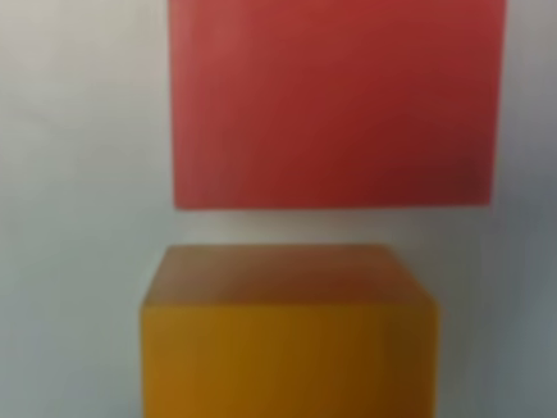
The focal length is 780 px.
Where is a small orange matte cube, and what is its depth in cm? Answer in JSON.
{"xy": [287, 413], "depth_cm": 10.4}
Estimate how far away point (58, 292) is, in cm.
13.5
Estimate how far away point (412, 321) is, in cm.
10.4
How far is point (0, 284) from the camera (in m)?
0.134
